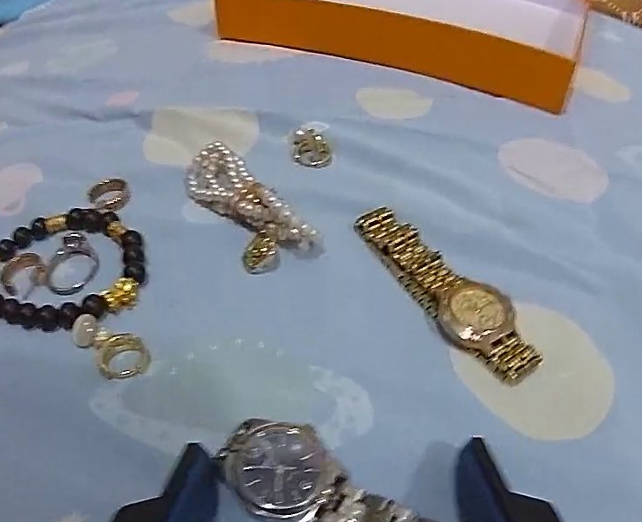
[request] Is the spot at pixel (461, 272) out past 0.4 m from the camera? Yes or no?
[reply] no
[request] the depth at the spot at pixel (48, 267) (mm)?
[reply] The spot at pixel (48, 267) sits about 174 mm away.
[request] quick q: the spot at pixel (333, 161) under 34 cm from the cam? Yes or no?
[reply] yes
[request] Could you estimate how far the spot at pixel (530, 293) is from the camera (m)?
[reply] It's 0.158 m away.
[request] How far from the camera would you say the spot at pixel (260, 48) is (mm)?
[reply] It's 293 mm away.
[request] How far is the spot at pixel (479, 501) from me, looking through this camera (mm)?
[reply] Roughly 96 mm.
